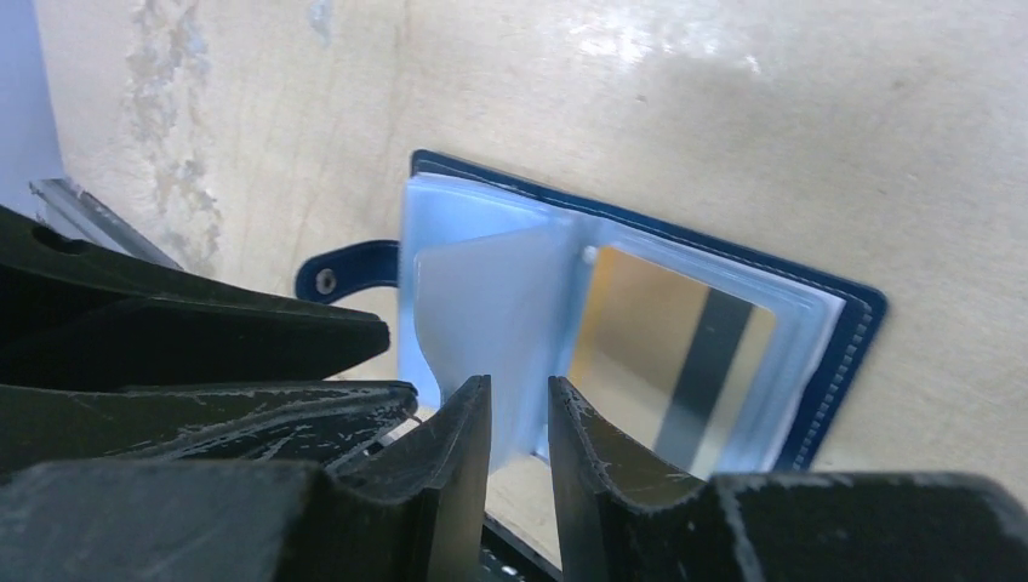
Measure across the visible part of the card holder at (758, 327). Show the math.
Actual size ≈ 17.6 cm
Edge pixels: (307, 262), (830, 419)
Size in the image = √((830 - 307)² + (419 - 262)²) = 546 px
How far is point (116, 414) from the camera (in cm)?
9.1
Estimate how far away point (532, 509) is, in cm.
22.2
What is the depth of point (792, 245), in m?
0.138
